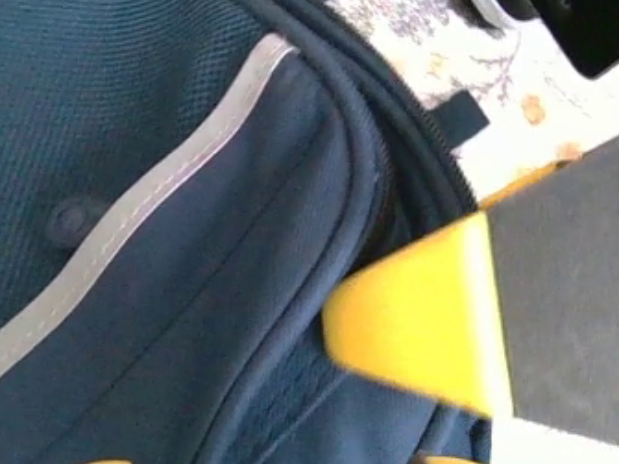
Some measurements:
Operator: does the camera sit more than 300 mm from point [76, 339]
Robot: No.
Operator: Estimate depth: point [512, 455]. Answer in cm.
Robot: Somewhere near 34.3 cm.
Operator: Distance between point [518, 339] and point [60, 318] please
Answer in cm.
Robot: Somewhere around 10.2 cm.
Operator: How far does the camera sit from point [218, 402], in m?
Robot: Approximately 0.143 m.
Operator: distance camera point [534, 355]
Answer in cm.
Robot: I'd say 12.6 cm.
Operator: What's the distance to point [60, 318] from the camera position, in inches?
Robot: I'd say 6.5 in.
